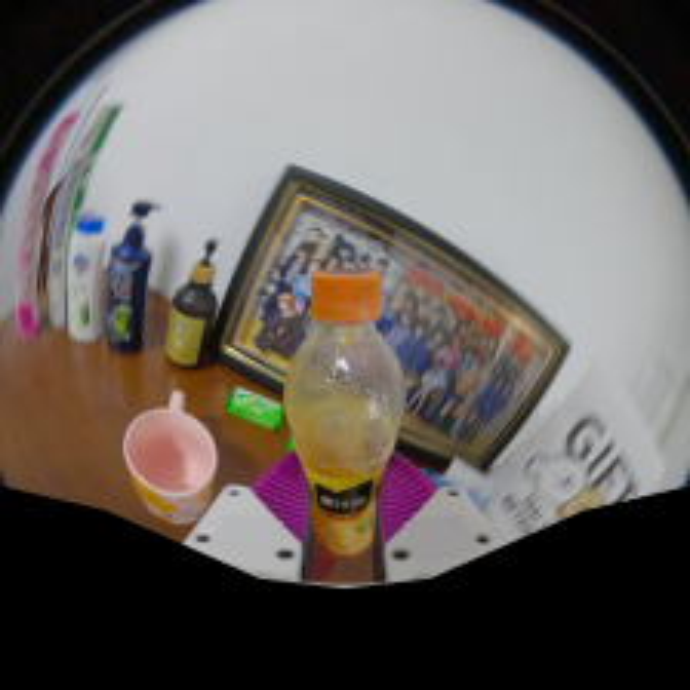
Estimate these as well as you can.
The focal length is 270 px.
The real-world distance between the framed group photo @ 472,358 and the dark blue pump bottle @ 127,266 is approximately 56.3 cm.
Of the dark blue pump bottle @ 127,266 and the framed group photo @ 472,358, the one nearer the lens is the dark blue pump bottle.
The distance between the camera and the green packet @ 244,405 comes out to 37.3 cm.
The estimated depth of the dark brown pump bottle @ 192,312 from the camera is 33.7 cm.
